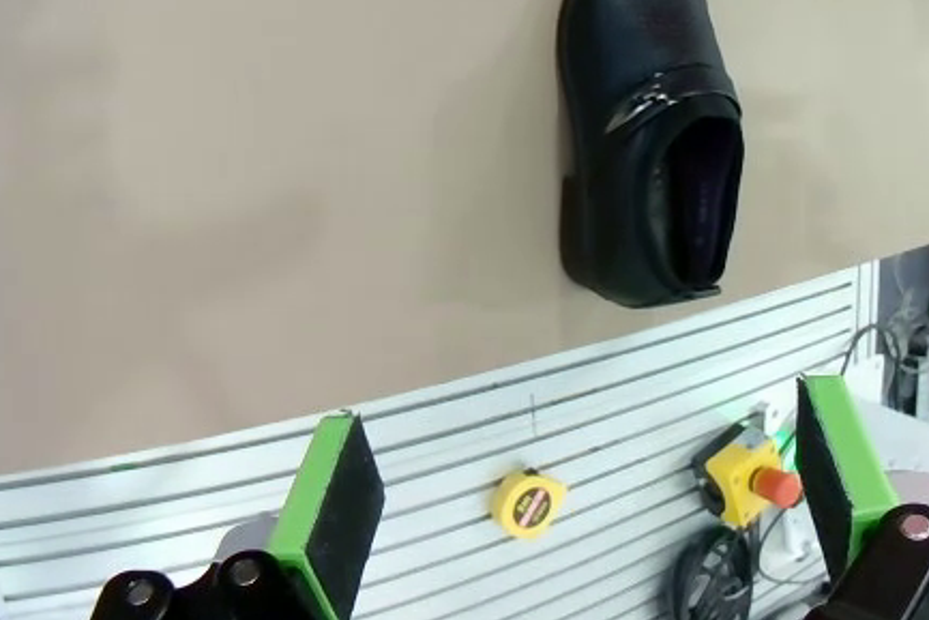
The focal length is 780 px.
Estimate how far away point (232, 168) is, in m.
0.369
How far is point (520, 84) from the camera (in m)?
0.465
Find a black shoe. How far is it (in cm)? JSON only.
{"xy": [649, 192], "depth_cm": 43.2}
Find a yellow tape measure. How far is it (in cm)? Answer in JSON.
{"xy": [524, 503], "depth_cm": 64.7}
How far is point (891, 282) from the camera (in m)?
2.394
